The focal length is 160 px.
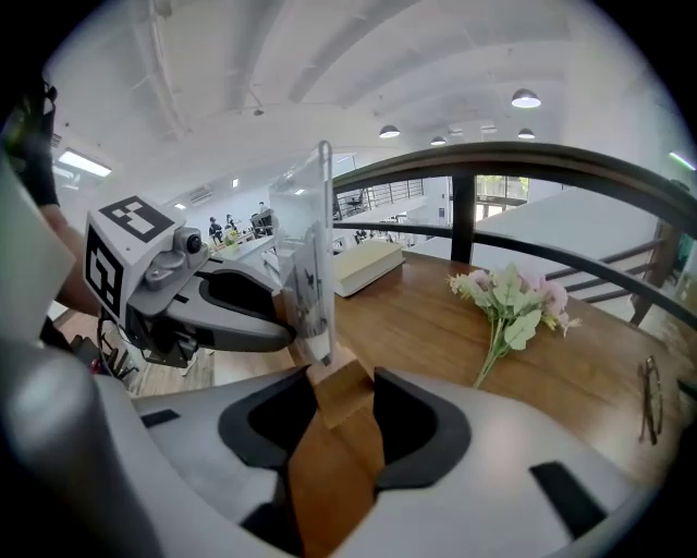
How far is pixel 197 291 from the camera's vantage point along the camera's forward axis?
105mm

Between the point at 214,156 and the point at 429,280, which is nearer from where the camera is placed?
the point at 429,280

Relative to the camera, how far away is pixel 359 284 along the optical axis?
37.6 cm

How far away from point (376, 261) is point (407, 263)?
0.359ft

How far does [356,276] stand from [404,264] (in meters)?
0.157

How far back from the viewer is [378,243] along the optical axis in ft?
1.594

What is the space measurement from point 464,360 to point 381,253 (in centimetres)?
30.2

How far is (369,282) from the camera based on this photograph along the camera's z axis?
1.283ft

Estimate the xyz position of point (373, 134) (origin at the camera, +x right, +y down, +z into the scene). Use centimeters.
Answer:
(75.6, -447.9, 388.3)

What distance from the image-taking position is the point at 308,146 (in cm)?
343.7

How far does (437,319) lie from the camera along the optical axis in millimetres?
250

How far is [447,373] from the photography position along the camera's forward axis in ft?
0.572

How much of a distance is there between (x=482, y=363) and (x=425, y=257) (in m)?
0.330

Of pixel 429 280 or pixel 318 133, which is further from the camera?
pixel 318 133

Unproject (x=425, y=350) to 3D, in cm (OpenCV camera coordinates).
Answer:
(11.0, 9.3, 21.2)

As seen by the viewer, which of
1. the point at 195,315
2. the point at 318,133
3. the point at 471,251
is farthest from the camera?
the point at 318,133

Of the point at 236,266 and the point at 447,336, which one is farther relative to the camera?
the point at 447,336

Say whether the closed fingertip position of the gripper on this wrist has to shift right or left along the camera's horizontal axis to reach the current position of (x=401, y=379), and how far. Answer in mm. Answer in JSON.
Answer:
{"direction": "right", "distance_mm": 34}

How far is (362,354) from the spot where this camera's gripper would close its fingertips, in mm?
141

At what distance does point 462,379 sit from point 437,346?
5.9 cm

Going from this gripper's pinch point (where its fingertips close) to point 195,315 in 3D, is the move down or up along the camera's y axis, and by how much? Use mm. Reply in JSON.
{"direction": "up", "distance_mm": 32}

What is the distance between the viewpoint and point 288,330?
0.395 feet

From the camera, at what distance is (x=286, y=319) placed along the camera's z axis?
0.131 m

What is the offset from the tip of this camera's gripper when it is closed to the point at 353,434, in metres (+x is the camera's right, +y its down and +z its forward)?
(0.013, 0.114, 0.040)

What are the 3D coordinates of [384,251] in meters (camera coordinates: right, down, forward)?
(0.098, -0.088, 0.423)

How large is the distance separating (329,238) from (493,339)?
255mm

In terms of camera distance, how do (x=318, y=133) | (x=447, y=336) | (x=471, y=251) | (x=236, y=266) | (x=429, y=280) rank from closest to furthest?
(x=236, y=266) < (x=447, y=336) < (x=429, y=280) < (x=471, y=251) < (x=318, y=133)
